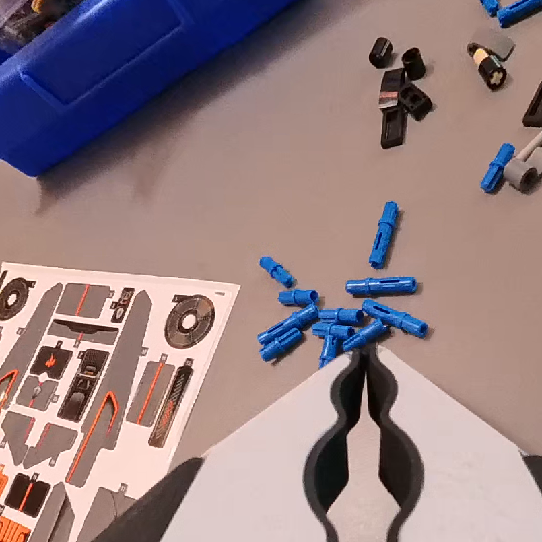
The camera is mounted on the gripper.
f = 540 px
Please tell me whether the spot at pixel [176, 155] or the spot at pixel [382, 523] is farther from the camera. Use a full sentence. Out of the spot at pixel [176, 155] and the spot at pixel [382, 523], the one further from the camera is the spot at pixel [176, 155].
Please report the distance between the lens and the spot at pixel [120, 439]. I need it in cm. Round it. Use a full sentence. The estimated depth of the spot at pixel [120, 439] from the camera is 21 cm.
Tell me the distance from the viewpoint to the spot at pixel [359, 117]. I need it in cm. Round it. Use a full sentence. The range from the camera to the spot at pixel [359, 117] is 24 cm.
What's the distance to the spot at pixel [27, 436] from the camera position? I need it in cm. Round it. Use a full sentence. The spot at pixel [27, 436] lies at roughly 24 cm from the camera.
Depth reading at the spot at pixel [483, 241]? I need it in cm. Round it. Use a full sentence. The estimated depth of the spot at pixel [483, 241] from the camera is 17 cm.
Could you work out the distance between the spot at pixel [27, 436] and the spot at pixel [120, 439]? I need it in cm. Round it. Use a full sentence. Measured point to point, the spot at pixel [27, 436] and the spot at pixel [120, 439] are 6 cm apart.
